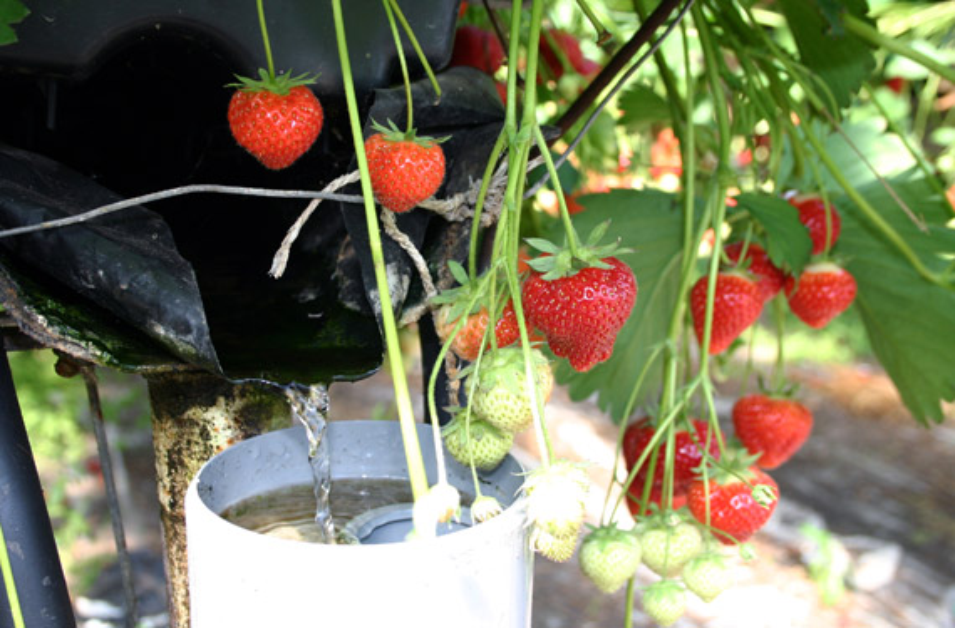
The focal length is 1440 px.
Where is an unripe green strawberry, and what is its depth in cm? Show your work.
Position in the image: (508, 389)
Edge pixels: (488, 421), (533, 349)
Size in pixels = √((533 − 488)² + (421 − 349)²) = 85 px
Actual size ≈ 2.5 cm
Depth = focal length × actual size / size in pixels = 1440 × 2.5 / 85 = 42.4 cm
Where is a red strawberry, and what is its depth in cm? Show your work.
Position in the image: (582, 310)
Edge pixels: (531, 325), (635, 288)
Size in pixels = √((635 − 531)² + (325 − 288)²) = 110 px
Actual size ≈ 3.4 cm
Depth = focal length × actual size / size in pixels = 1440 × 3.4 / 110 = 44.5 cm
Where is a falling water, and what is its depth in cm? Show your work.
Position in the image: (317, 447)
Edge pixels: (305, 386), (330, 541)
Size in pixels = √((330 − 305)² + (541 − 386)²) = 157 px
Actual size ≈ 4.9 cm
Depth = focal length × actual size / size in pixels = 1440 × 4.9 / 157 = 44.9 cm
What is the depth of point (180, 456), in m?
0.488
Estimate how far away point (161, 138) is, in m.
0.483
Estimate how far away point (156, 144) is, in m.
0.484
